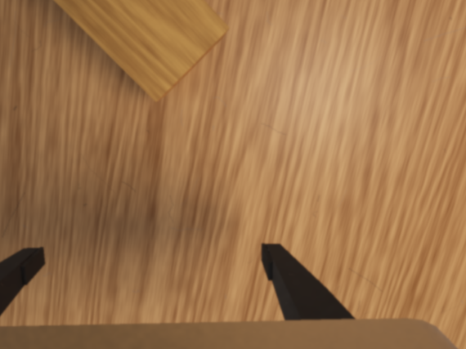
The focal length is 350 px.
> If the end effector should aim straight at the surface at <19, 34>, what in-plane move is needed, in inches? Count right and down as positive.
-2.9, -4.0
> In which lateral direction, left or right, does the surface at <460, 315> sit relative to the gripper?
right
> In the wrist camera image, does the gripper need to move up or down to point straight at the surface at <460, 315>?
down
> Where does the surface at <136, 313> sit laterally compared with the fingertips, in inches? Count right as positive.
-0.7
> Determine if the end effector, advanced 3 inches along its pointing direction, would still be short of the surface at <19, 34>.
No.
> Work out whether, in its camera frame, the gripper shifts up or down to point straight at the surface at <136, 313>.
down
